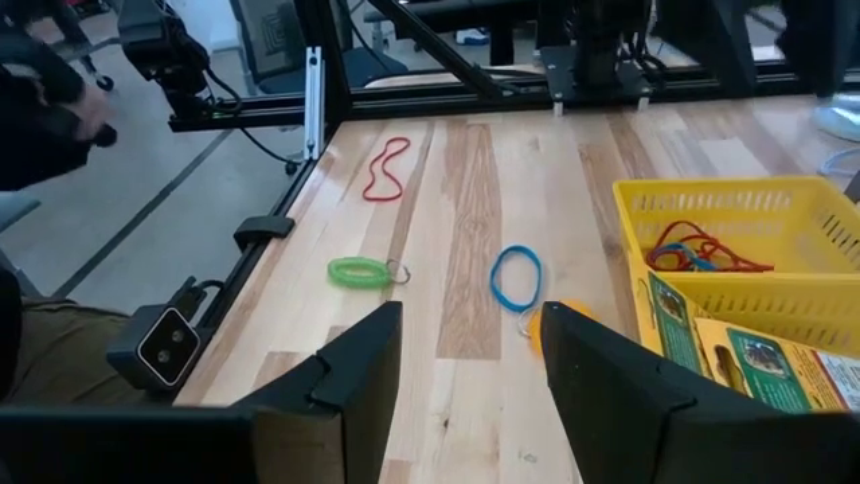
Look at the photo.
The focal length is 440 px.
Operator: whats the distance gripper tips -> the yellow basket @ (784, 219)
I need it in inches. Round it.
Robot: 14 in
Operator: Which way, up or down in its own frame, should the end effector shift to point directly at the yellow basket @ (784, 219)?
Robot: down
